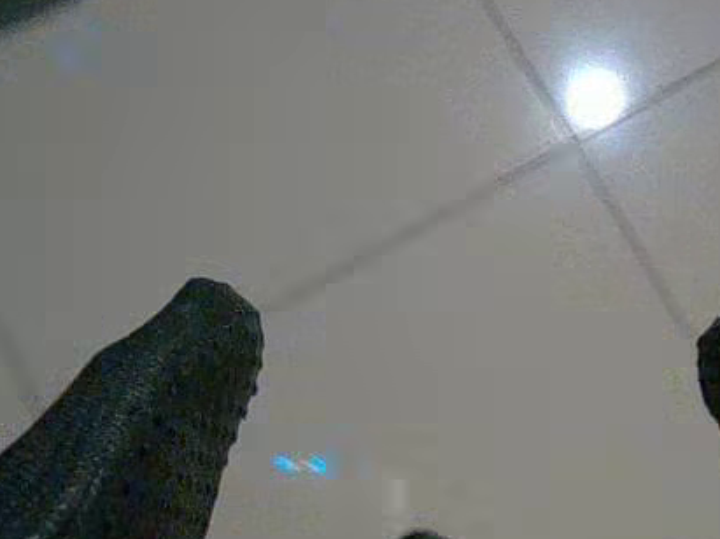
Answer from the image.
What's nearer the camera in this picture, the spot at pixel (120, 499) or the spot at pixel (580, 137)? The spot at pixel (120, 499).
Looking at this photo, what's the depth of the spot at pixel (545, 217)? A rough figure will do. 69 cm.
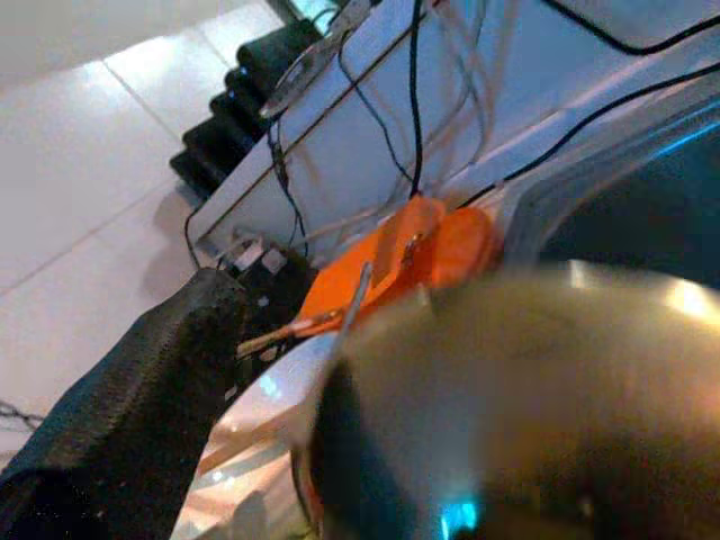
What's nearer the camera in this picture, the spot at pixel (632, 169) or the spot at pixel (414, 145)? The spot at pixel (632, 169).
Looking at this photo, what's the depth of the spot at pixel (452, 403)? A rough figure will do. 7 cm.
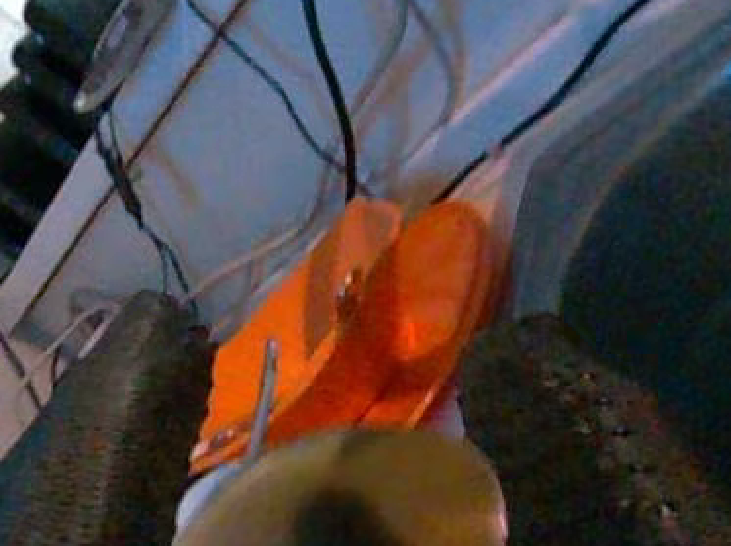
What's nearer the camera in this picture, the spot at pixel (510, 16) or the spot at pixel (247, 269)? The spot at pixel (510, 16).
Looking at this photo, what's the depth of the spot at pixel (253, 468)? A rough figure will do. 11 cm.
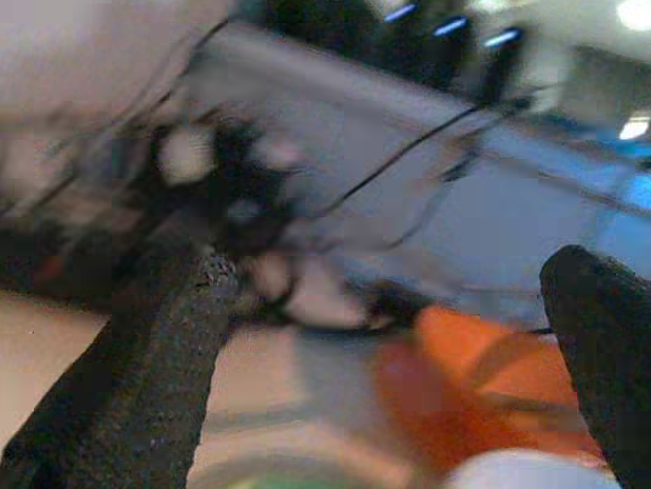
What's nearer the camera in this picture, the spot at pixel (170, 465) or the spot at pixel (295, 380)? The spot at pixel (170, 465).
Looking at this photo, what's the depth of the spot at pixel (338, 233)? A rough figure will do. 56 cm.
